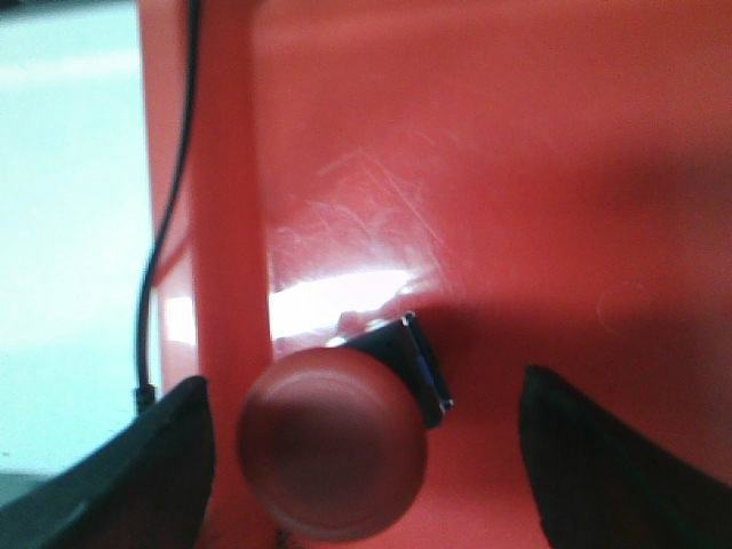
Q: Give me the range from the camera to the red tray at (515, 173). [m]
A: The red tray at (515, 173) sits about 0.178m away.
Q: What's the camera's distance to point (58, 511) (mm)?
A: The depth is 69mm.
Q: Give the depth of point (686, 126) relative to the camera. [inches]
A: About 6.7in.
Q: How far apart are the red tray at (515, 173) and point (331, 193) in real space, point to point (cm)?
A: About 6.0cm, straight-line.
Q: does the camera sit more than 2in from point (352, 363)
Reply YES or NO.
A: YES.
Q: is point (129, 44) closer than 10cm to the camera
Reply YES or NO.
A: NO.
